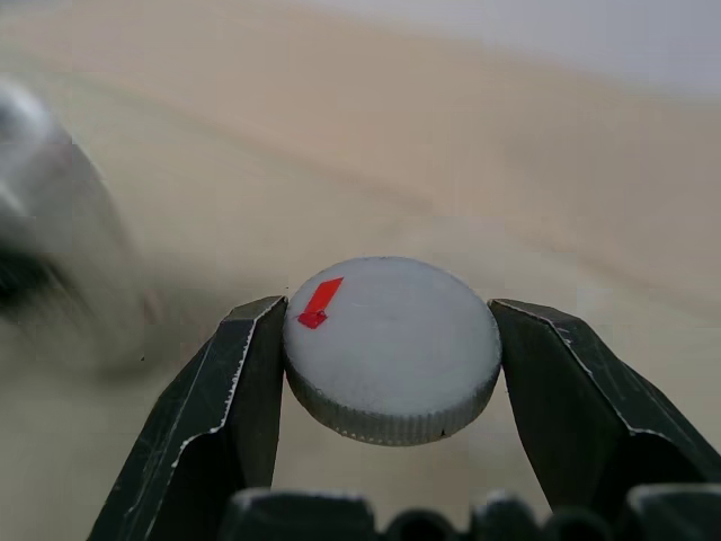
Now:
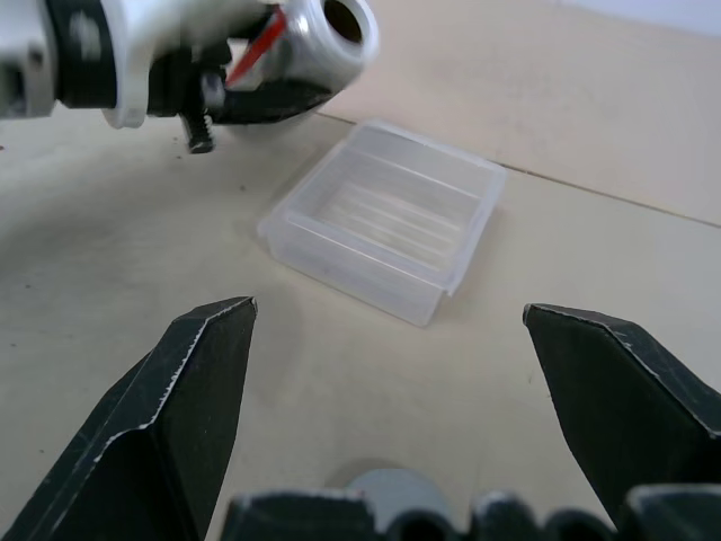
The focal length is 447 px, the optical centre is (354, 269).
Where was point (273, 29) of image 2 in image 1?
moved
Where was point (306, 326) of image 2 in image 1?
hidden
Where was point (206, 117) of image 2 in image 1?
moved
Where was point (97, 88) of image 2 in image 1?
moved
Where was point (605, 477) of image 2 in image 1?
on the gripper
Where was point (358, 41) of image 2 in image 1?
moved
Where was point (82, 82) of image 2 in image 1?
moved
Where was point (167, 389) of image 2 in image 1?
on the gripper
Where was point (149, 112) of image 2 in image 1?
moved
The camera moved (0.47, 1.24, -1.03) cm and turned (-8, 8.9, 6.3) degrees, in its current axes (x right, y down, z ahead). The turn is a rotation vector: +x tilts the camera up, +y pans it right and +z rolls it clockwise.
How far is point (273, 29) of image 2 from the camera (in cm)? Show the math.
Same point in image 1: it moved, so can't triangulate
Depth ≈ 21.9 cm
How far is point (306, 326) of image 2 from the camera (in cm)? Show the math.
Same point in image 1: hidden, so can't triangulate
Depth ≈ 21.9 cm
